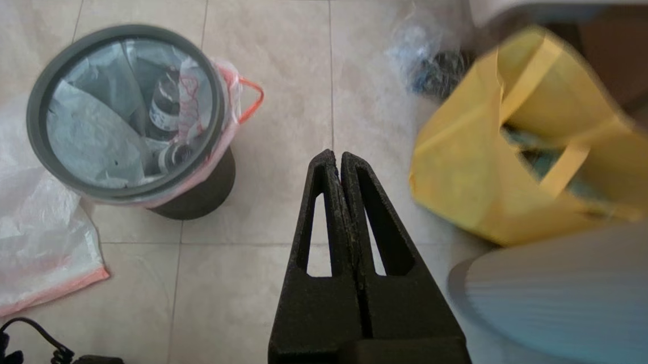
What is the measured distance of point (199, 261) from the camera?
69.7 cm

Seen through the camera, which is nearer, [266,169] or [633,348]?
[633,348]

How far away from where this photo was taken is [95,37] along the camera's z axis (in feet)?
1.665

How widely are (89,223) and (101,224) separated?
0.83 inches

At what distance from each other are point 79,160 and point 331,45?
59.1 centimetres

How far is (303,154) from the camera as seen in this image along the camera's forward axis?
0.773 metres

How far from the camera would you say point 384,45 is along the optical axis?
2.836ft

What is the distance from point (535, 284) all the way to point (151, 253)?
0.643 m

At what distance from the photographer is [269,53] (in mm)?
834

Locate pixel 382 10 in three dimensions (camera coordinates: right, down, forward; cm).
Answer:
(14.3, -42.6, 89.9)

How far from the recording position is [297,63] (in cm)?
83.2

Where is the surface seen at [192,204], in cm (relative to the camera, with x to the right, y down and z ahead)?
(-22.5, 3.9, 61.2)

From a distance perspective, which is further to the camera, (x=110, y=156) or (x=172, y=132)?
(x=172, y=132)

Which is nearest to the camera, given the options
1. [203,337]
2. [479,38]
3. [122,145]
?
[122,145]

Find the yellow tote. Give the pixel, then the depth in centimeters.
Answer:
[514, 159], 45.4 centimeters

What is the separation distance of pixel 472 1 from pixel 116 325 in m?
0.795

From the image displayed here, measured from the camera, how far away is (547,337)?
463mm

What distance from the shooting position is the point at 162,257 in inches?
27.35
